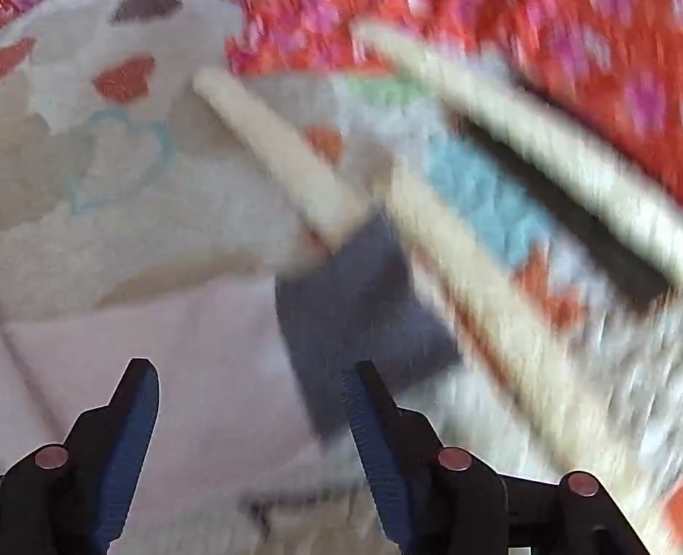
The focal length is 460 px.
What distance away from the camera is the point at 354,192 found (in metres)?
0.226

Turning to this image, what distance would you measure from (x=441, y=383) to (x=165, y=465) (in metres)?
0.130

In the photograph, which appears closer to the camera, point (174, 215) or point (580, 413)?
point (580, 413)

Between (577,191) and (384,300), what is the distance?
0.115 m

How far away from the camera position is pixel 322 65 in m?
0.274

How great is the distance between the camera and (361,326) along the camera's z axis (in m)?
0.205

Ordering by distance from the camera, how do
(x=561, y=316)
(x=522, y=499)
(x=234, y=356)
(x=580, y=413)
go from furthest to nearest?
1. (x=234, y=356)
2. (x=561, y=316)
3. (x=580, y=413)
4. (x=522, y=499)

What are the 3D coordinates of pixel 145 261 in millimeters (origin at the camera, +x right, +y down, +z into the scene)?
(-114, -9, 248)

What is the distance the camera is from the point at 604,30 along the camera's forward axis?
0.202 m

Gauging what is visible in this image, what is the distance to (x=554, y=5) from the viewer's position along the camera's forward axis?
0.715 ft

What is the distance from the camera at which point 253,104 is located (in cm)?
26.2

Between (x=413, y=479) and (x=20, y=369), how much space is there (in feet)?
0.816

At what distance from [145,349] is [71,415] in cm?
5.7

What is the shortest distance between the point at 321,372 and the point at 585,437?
120 millimetres

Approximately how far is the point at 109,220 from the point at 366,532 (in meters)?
0.235

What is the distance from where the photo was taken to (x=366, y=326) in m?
0.204

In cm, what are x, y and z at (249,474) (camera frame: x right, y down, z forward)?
(-3.8, 8.9, 18.7)

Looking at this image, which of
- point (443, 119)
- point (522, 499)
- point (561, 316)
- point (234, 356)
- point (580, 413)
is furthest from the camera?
point (443, 119)

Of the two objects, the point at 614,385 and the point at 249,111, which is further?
the point at 249,111

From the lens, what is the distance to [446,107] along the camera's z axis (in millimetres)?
245

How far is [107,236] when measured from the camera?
256mm

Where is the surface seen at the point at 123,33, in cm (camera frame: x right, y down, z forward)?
(-18.4, -21.7, 32.5)

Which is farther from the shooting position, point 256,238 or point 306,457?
point 256,238
